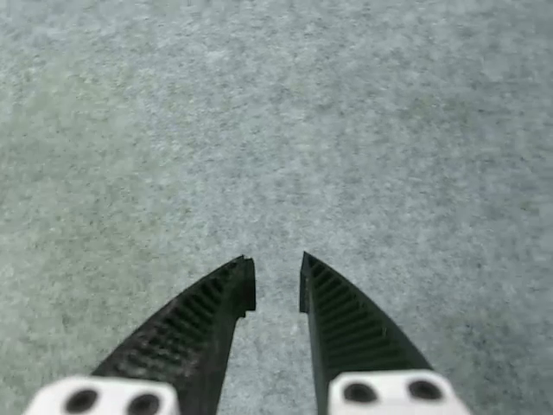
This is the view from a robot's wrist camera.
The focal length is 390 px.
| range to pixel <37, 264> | 29.3cm |
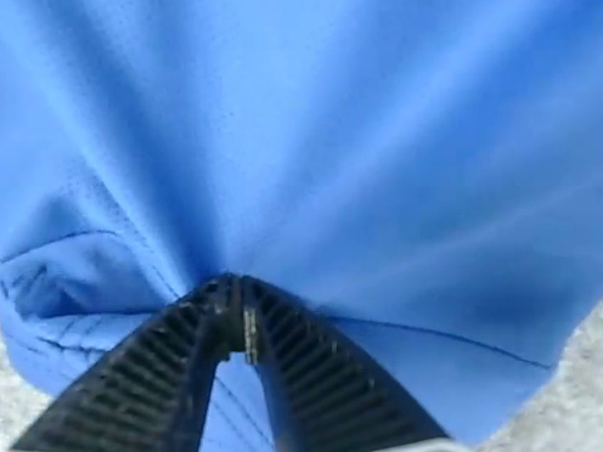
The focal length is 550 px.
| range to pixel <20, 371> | 15.0cm |
